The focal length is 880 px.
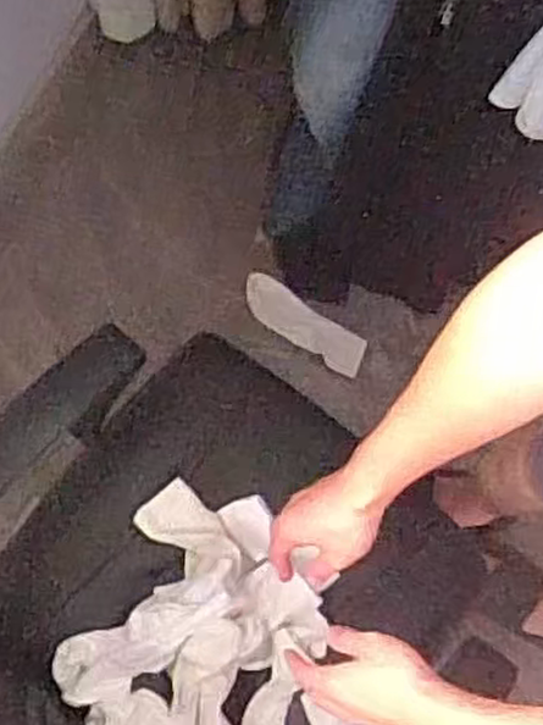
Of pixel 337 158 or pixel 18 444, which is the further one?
pixel 337 158

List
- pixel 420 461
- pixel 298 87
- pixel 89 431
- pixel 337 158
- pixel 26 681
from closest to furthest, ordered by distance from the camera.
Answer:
1. pixel 420 461
2. pixel 26 681
3. pixel 89 431
4. pixel 298 87
5. pixel 337 158

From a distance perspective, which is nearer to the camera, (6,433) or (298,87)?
(6,433)

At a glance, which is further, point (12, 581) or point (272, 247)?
point (272, 247)

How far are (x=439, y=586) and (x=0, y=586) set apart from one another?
79.3cm

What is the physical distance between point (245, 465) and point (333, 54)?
1.884ft

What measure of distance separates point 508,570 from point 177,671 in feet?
2.289

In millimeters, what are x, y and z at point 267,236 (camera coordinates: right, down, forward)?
(-8, -237, 1653)

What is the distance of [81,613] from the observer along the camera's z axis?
1052 mm

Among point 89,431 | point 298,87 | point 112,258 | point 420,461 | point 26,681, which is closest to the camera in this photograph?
point 420,461

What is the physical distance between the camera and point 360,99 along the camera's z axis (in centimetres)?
130.2

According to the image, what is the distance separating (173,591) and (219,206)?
0.795 meters

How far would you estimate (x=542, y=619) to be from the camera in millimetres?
1475

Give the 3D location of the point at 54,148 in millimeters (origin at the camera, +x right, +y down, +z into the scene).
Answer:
(-383, -376, 1535)

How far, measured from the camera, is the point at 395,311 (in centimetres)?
165.6

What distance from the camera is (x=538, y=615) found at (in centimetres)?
147.9

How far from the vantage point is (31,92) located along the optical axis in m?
1.482

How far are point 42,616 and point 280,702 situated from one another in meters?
0.297

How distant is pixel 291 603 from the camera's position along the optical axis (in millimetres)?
1027

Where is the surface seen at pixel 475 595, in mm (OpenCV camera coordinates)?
(345, 395, 1506)

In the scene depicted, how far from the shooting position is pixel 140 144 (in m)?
1.561

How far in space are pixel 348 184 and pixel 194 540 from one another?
699mm

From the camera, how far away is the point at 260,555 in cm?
107.3
